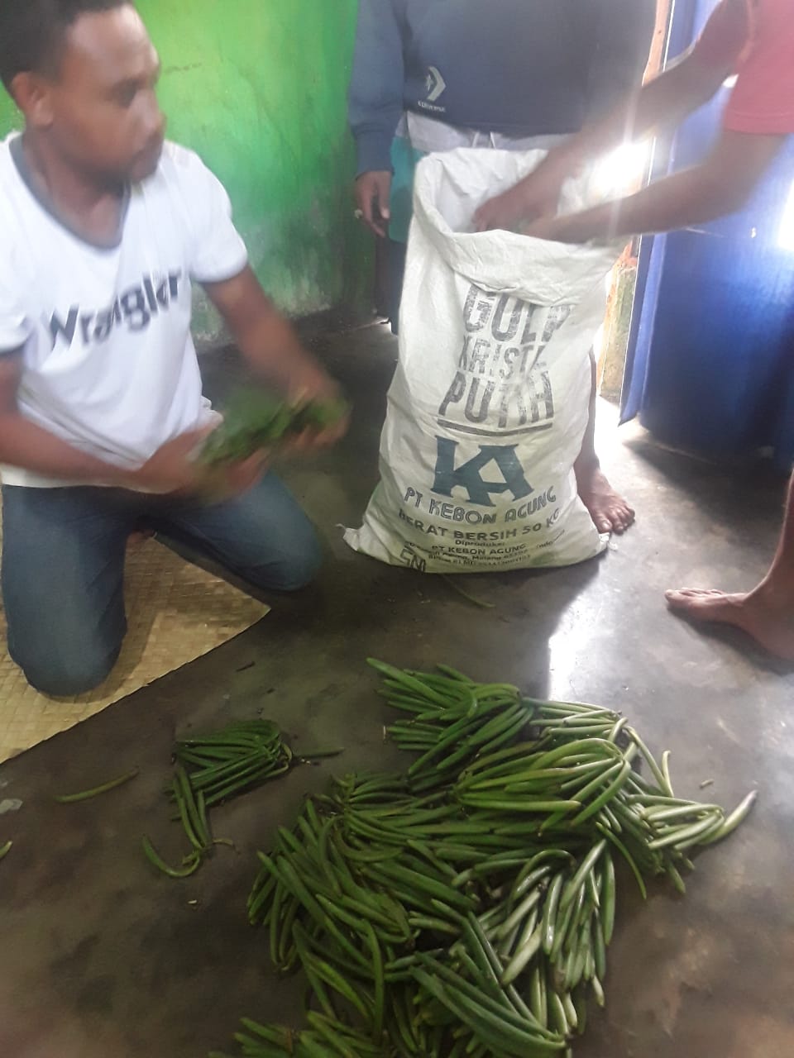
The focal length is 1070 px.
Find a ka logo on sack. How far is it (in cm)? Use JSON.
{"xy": [475, 475], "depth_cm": 235.3}
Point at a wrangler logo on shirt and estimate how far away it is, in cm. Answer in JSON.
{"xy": [119, 311], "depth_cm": 206.4}
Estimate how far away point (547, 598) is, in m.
2.54
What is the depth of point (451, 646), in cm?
241.2
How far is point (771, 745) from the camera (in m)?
2.18
